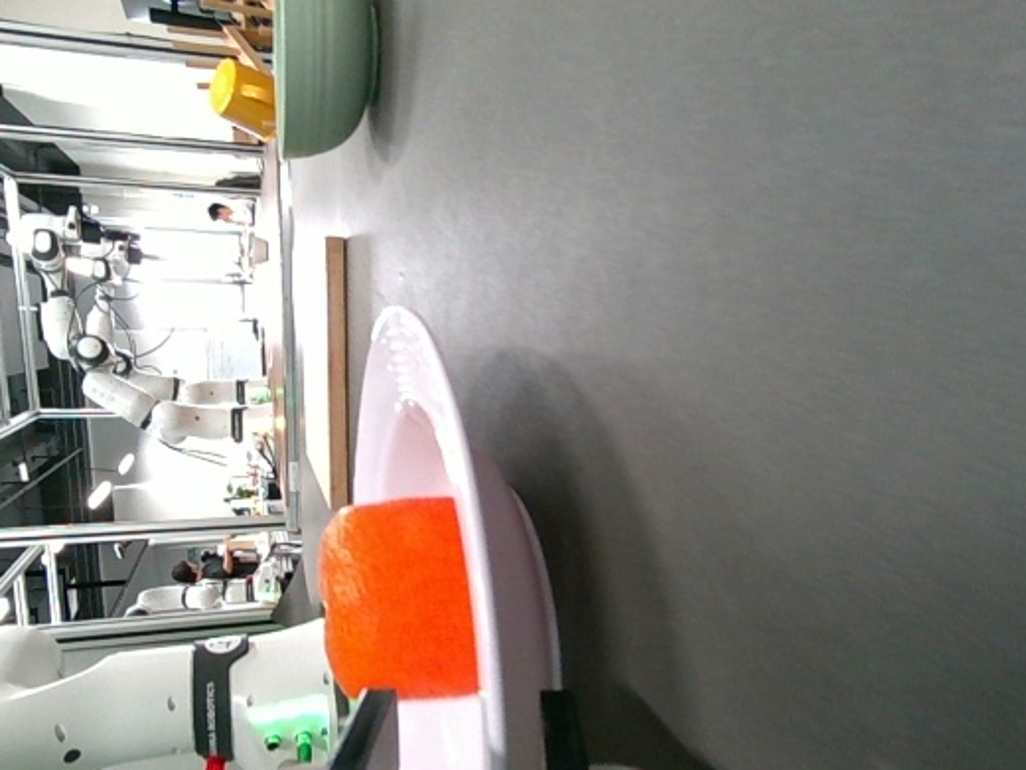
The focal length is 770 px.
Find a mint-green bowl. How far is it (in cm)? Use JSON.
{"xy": [324, 38], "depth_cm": 42.3}
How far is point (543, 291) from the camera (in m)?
0.213
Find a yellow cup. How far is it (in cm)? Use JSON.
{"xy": [241, 89], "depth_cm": 87.2}
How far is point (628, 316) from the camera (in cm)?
16.6
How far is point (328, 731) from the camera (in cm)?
76.7
